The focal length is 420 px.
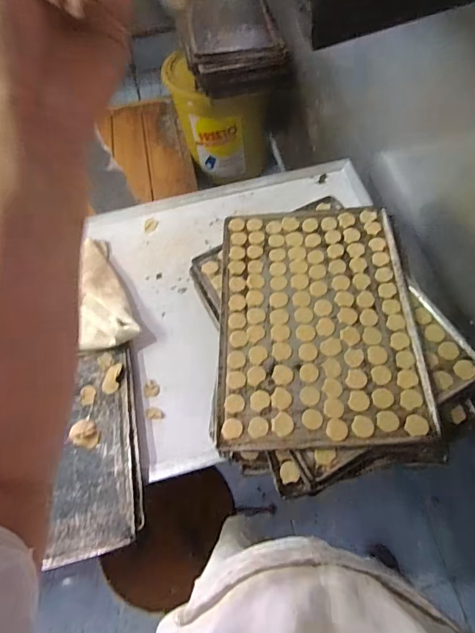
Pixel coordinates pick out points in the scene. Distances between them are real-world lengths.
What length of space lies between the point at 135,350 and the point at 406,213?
66.7cm

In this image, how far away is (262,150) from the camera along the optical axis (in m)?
1.97

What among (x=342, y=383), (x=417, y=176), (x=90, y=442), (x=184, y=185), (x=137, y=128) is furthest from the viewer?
(x=137, y=128)

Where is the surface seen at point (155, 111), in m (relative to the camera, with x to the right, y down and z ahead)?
(-0.458, -1.177, 2.291)

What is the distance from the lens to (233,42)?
1.59 metres

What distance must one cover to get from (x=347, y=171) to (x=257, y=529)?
41.41 inches

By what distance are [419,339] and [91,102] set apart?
613 mm

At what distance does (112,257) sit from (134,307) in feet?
0.51

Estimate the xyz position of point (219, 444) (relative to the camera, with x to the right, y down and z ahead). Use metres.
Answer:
(-0.023, 0.182, 0.660)

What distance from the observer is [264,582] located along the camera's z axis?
43.0 centimetres

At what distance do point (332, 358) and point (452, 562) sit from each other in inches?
41.44

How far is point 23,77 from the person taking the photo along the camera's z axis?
22.6 cm

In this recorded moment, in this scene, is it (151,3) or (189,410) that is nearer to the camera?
(189,410)

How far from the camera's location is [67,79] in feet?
0.77

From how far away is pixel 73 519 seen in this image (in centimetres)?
71.4

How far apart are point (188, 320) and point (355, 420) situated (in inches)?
15.62

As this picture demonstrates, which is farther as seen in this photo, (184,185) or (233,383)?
(184,185)

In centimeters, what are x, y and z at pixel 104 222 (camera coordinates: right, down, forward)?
(-32.1, -23.7, 103.1)

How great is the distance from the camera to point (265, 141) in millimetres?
1923

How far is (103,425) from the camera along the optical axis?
0.78m

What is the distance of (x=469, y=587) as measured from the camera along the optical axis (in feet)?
4.33

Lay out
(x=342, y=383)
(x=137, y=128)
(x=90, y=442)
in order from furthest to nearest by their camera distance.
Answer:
(x=137, y=128) → (x=90, y=442) → (x=342, y=383)

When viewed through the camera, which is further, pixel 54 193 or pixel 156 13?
pixel 156 13
